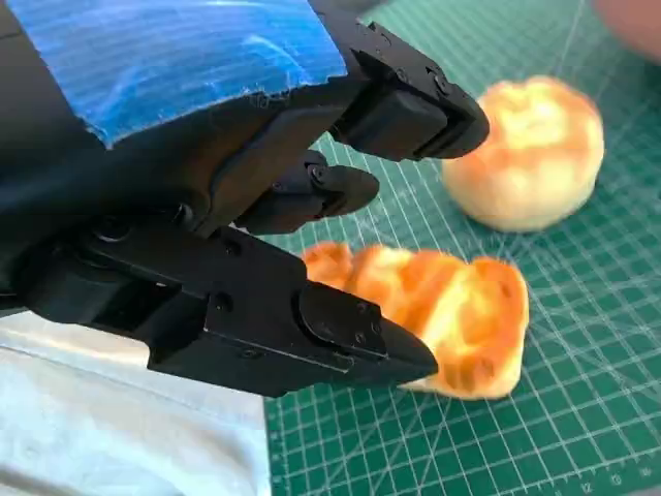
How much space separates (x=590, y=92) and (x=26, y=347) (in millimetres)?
411

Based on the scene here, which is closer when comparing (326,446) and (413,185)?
(326,446)

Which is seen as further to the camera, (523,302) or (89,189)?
(523,302)

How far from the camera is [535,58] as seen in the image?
0.272 meters

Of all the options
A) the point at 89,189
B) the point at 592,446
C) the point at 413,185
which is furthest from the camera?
the point at 413,185

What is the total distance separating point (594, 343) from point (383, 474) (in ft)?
0.341

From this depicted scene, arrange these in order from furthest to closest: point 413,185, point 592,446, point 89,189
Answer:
1. point 413,185
2. point 592,446
3. point 89,189

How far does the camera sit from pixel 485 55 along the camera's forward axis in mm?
296

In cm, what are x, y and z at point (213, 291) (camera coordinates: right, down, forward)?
(-2.3, 0.8, 8.0)

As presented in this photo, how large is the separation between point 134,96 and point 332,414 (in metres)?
0.174

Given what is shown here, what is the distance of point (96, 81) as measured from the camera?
59 millimetres

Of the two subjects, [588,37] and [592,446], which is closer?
[592,446]

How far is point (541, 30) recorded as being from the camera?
285 mm

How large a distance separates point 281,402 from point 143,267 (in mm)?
161

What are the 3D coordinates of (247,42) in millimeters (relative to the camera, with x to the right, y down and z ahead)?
(-14, -36, 69)

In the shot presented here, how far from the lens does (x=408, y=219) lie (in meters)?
0.244

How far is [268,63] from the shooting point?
2.77 inches

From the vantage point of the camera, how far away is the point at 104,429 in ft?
1.054

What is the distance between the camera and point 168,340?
8.2 cm

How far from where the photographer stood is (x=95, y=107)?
0.194ft

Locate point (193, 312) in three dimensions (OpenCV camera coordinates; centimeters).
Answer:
(-2.7, 1.2, 7.9)

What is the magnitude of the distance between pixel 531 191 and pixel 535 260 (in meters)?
0.035

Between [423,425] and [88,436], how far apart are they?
275 millimetres
